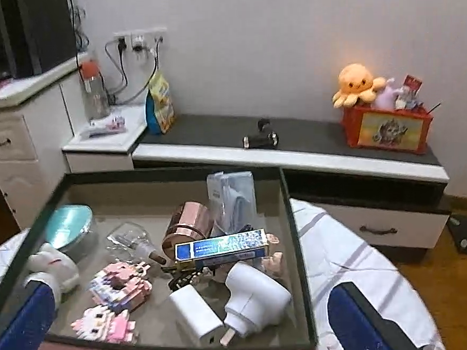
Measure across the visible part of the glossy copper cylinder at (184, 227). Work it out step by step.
Real size ≈ 6.1 cm
Opposite edges: (162, 242), (209, 211)
Size in the image = √((209 − 162)² + (242 − 211)²) = 56 px
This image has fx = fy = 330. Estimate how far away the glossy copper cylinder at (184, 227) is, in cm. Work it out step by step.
Depth = focal length × real size ÷ size in the image = 330 × 6.1 ÷ 56 = 35.9 cm
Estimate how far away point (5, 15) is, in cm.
98.0
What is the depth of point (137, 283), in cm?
30.5
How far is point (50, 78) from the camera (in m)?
1.13
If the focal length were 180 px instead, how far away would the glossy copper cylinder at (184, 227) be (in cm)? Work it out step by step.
Depth = focal length × real size ÷ size in the image = 180 × 6.1 ÷ 56 = 19.6 cm
